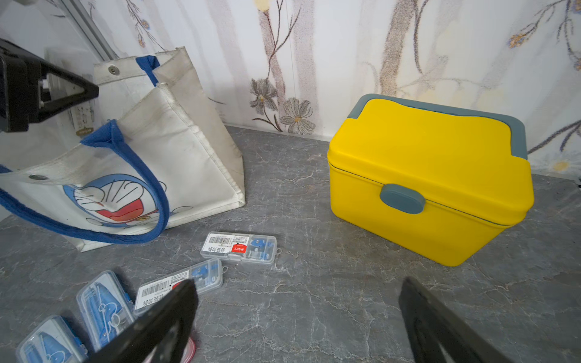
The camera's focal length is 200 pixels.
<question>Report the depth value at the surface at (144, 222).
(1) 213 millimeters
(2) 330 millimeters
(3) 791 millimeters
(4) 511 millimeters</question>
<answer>(2)</answer>
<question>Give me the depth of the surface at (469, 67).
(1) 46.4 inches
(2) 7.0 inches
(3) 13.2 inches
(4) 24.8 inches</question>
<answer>(3)</answer>
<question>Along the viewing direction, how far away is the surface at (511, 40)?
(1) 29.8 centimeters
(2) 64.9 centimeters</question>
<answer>(1)</answer>
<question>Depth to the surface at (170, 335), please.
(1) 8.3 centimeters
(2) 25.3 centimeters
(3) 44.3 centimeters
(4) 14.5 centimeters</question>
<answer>(1)</answer>
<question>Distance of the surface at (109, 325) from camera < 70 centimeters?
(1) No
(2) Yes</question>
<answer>(2)</answer>
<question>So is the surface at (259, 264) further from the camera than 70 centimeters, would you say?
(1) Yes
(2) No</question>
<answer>(2)</answer>
